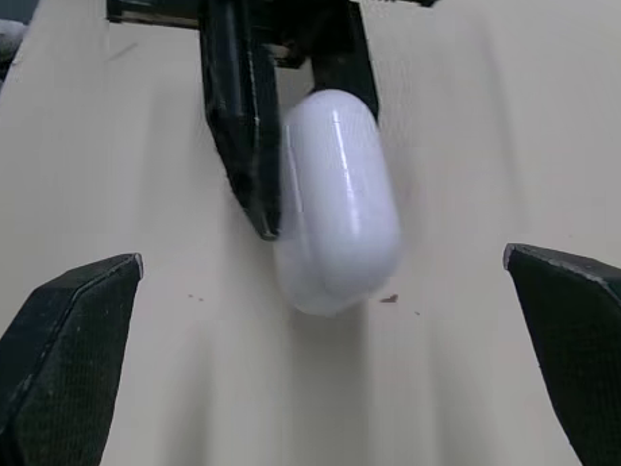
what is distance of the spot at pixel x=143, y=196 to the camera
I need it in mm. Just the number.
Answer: 200
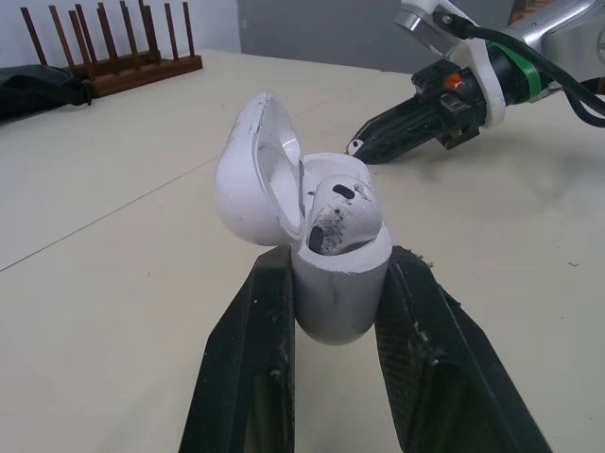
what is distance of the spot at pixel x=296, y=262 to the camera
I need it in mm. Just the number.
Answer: 74
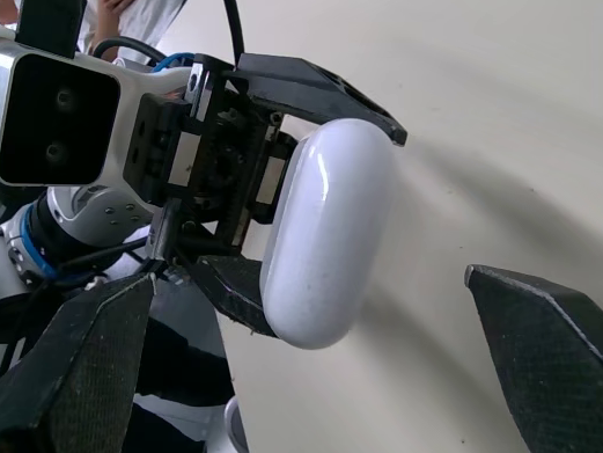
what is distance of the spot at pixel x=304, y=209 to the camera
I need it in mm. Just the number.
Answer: 86
